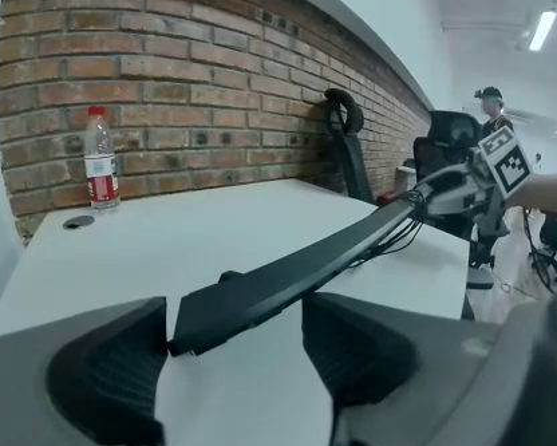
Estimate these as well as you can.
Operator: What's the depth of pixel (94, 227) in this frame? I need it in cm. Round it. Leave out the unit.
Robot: 28
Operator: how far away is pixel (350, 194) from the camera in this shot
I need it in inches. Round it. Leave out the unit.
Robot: 25
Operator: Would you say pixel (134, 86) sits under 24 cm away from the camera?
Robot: No.
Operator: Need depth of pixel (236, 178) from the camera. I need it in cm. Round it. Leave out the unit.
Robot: 62
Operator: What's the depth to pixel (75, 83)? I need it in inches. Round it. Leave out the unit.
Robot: 9
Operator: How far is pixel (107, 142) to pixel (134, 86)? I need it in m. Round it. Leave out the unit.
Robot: 0.16
